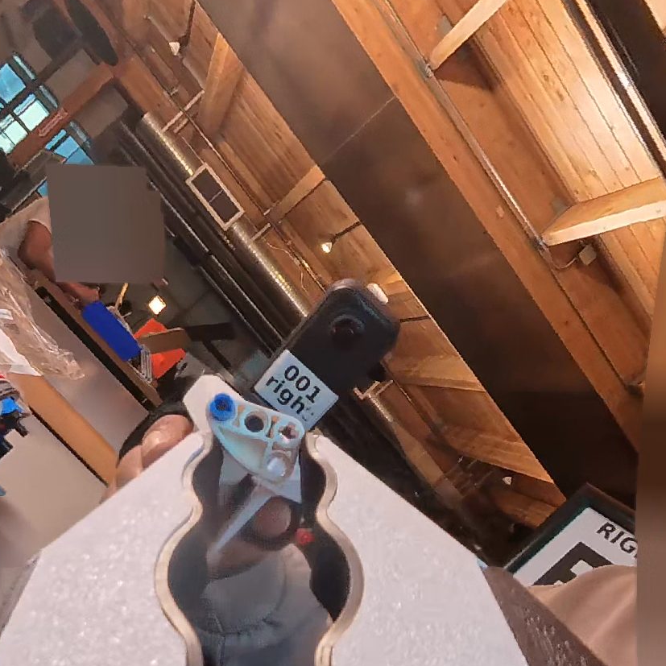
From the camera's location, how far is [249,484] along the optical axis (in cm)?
17.8

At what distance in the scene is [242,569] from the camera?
32.5 cm

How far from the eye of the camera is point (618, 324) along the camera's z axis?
463.9cm

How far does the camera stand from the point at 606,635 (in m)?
0.346

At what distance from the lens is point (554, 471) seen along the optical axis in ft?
16.613

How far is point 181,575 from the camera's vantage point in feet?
0.301

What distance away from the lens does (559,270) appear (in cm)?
454.5
